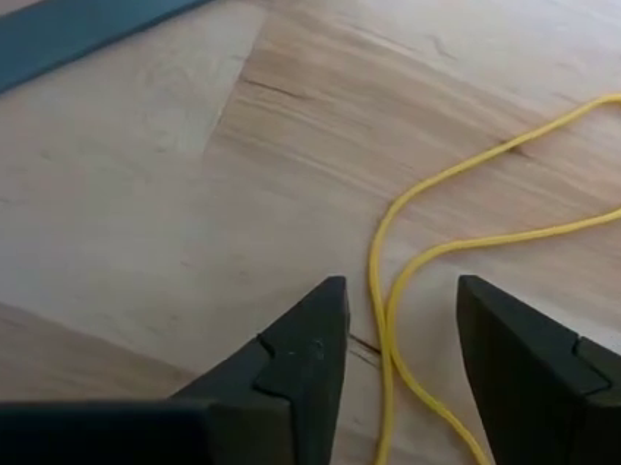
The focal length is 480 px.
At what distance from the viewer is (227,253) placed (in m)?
0.12

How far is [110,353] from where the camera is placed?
0.11 meters

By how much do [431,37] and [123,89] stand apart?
7.8cm

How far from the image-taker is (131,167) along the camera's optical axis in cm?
11.7

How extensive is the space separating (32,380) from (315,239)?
0.07 metres

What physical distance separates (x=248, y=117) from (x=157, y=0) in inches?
1.38

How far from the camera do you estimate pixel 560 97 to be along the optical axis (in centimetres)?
12.3

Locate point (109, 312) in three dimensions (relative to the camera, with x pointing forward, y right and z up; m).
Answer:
(0.115, -0.046, -0.018)

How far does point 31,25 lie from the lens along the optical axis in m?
0.12

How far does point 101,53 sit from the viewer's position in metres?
0.12

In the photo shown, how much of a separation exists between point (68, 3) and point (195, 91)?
3.5 centimetres

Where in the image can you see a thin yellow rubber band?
(522, 233)

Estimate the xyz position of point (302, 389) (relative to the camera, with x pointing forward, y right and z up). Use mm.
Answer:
(63, -1, -21)

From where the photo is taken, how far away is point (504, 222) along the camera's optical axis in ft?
0.40

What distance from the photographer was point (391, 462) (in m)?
0.12
